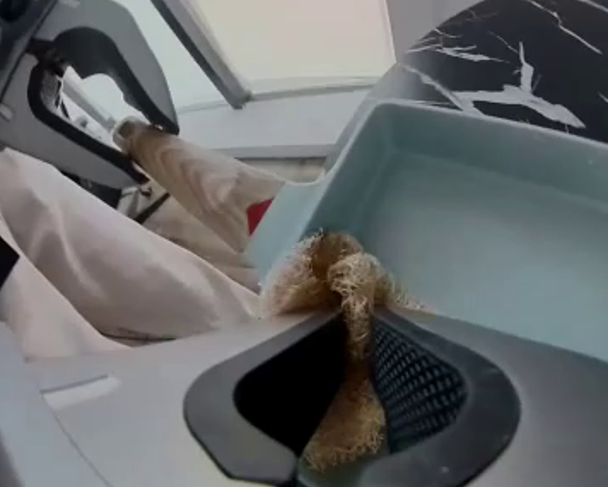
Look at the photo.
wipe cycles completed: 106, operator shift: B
[request] Does the spot at [298, 43] sit beyond the 200 centimetres mark from the camera? Yes or no?
[reply] No.
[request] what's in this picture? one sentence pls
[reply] A wrist-camera view of black gripper jaws pinching a tan, stringy mesh-like piece beside a pale blue-green tray, with a black white-veined round surface, another gripper and pale fabric in the background.
[request] What is the depth value of the spot at [571, 181], in centimetres? Roughly is fine. Spell it out.
[reply] Eight centimetres.
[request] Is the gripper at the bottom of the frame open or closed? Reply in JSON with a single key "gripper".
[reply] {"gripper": "closed"}
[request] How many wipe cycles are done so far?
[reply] 106 wipe cycles have been completed.
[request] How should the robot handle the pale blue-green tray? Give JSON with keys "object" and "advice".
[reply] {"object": "pale blue-green tray", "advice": "Grip it by the rim or handle and keep it level while moving it."}
[request] I need to know which of the spot at [373, 52] and the spot at [540, 246] is farther from the camera.
[reply] The spot at [373, 52].
